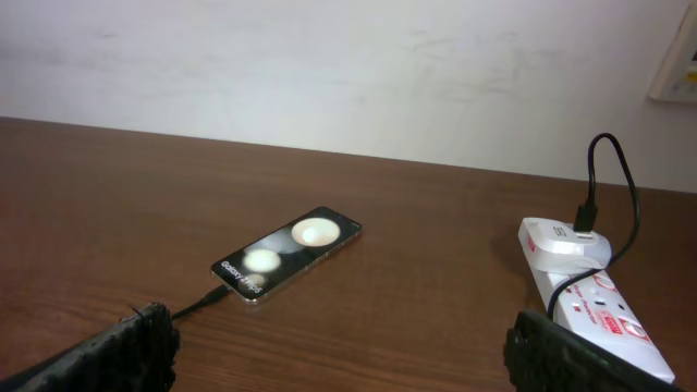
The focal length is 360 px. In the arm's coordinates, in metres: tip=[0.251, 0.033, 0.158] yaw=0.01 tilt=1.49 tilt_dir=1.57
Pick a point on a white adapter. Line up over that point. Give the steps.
White adapter: at (562, 250)
Where the gripper would land: below the picture
Offset right in the picture ≈ 0.204 m
Offset up in the picture ≈ 0.195 m
Picture right, in the arm's axes = (cos(yaw), sin(yaw)) = (cos(0.01), sin(0.01)) = (1.000, 0.010)
Picture up, in the arm's axes = (-sin(yaw), cos(yaw)) = (-0.010, 1.000)
Move = offset right · picture right + offset up · picture up = 0.204 · (1.000, 0.010) + 0.195 · (-0.010, 1.000) = (0.202, 0.197) m
Goal = tip + move = (0.251, 0.033) + (0.202, 0.197) = (0.453, 0.230) m
Length of the move = √(0.202² + 0.197²) = 0.282 m
Lined up before the move (within 0.02 m)? 0.282 ≥ 0.02, so no
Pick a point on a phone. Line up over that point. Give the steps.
Phone: at (272, 260)
Where the gripper would land: below the picture
Offset right in the picture ≈ -0.070 m
Offset up in the picture ≈ 0.220 m
Picture right, in the arm's axes = (cos(yaw), sin(yaw)) = (cos(0.01), sin(0.01)) = (1.000, 0.010)
Picture up, in the arm's axes = (-sin(yaw), cos(yaw)) = (-0.010, 1.000)
Move = offset right · picture right + offset up · picture up = -0.070 · (1.000, 0.010) + 0.220 · (-0.010, 1.000) = (-0.072, 0.219) m
Goal = tip + move = (0.251, 0.033) + (-0.072, 0.219) = (0.179, 0.252) m
Length of the move = √((-0.072)² + 0.219²) = 0.231 m
Lined up before the move (within 0.02 m)? 0.231 ≥ 0.02, so no
